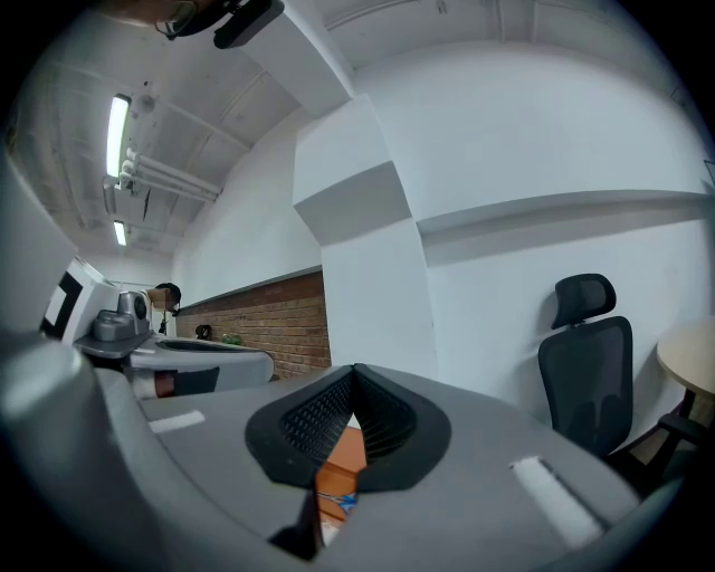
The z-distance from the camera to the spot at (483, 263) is 593 millimeters.
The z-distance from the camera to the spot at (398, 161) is 624 millimeters.
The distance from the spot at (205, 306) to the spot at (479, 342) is 2894 millimeters.
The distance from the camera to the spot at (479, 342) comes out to 575 millimeters.
